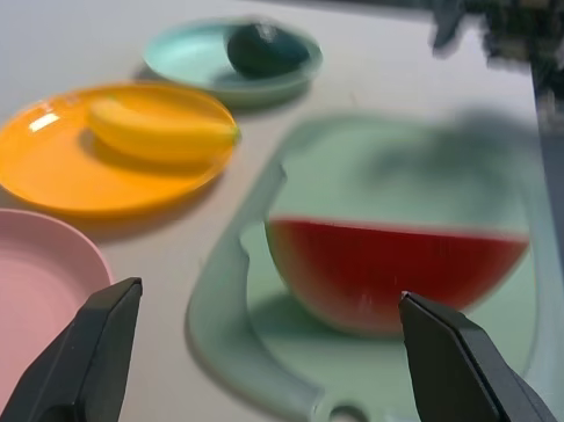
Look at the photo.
To set a cup at the far right of the pair in the image, next to which object should it go, the melon wedge or the avocado?
The melon wedge
Which way should the wrist shift in the image, right or left, to go from hovering above the melon wedge to hovering above the avocado?
Left
Would the green plate located at (187, 56) have to move leftward in the picture to reach its centre?
No
